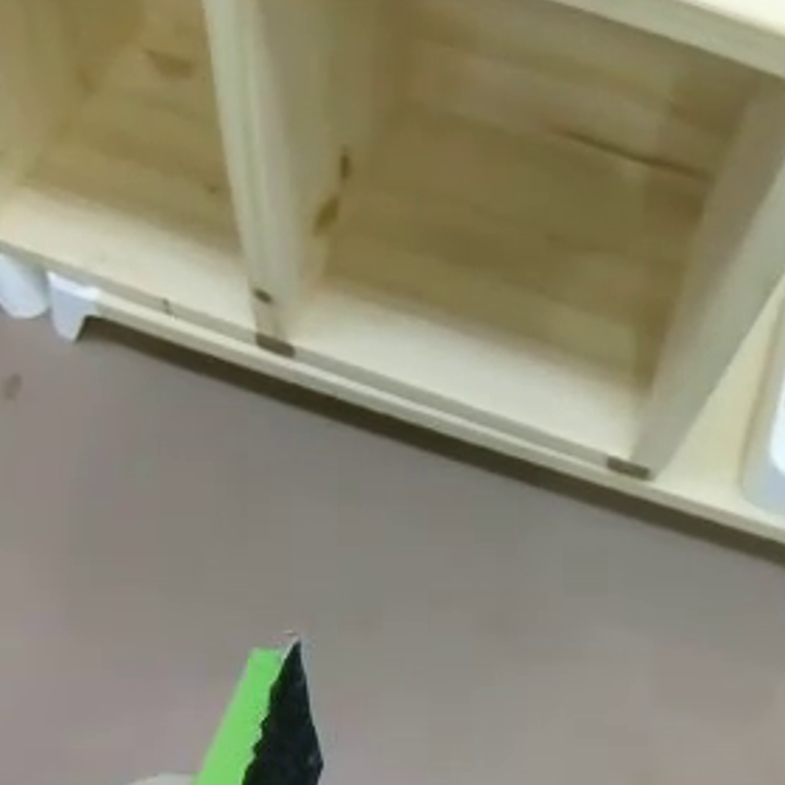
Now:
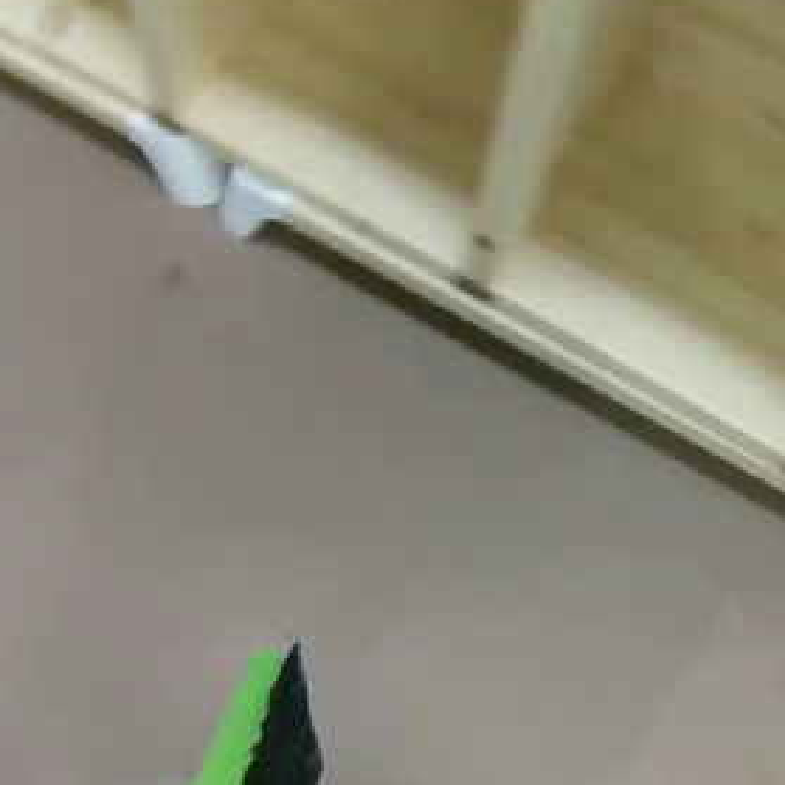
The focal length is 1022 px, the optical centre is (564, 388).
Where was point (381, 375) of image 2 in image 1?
[215, 445]
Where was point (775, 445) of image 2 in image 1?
[593, 444]
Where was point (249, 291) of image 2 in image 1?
[84, 386]
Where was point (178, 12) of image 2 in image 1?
out of view
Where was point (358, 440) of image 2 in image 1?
[200, 510]
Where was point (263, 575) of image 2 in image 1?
[125, 651]
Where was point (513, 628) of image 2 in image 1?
[371, 669]
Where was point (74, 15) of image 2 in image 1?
out of view
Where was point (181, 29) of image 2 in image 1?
out of view
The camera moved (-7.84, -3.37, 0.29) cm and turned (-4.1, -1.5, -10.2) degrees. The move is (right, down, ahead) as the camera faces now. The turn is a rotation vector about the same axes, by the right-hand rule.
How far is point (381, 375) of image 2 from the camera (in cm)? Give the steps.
Same point in image 1: (215, 445)
Lens distortion: too large to triangulate
Estimated depth ≈ 53.8 cm
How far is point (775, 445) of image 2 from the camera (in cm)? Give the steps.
Same point in image 1: (593, 444)
Lens distortion: small
Corrected for the turn = (593, 444) rotated by (4.1, 1.5, 10.2) degrees = (616, 378)
Disparity in x = 616 - 775 = -159 px
Pixels from centre = 616 - 564 = 52 px
Depth = (focal length * move right - pixels from centre * move ahead) / disparity = (1022 * (-7.84) - 52 * 0.29) / (-159) = (-8012.48 - 15.08) / (-159) = -8027.56 / (-159) = 50.5 cm
